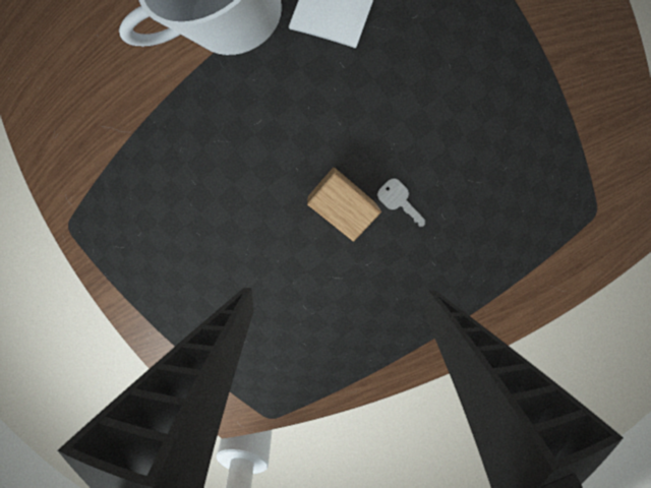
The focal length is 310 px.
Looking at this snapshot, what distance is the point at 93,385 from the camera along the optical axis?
1337 mm

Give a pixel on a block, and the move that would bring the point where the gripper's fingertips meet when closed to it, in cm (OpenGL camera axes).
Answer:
(343, 204), offset (0.7, 6.0, -10.0)

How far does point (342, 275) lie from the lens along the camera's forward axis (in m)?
0.306

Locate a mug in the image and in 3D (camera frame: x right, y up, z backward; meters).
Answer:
[213, 31], at (-0.069, 0.131, -0.153)

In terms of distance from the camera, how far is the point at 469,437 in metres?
1.577

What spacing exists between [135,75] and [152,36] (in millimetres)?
59

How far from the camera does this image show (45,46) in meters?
0.193

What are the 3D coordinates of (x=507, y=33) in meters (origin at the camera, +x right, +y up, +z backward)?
(0.172, 0.200, -0.214)

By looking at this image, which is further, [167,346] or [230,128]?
[167,346]

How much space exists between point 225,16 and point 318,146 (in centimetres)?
13.8

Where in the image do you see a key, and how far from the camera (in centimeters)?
(398,198), 27.4 centimeters

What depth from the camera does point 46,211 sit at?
0.268 m

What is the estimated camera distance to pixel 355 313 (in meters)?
0.325

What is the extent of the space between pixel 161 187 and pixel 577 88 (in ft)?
1.461

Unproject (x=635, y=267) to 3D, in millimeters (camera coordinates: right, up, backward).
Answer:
(1744, -135, -1139)

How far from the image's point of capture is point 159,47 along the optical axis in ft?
0.705

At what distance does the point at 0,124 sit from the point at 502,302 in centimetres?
180.5

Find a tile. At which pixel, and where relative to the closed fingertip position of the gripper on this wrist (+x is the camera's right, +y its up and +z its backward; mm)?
[332, 18], offset (-2, 211, -60)

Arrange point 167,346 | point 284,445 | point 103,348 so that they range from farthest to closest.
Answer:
point 284,445
point 103,348
point 167,346

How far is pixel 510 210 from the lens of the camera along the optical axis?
0.284 m

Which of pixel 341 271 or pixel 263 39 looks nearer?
pixel 263 39
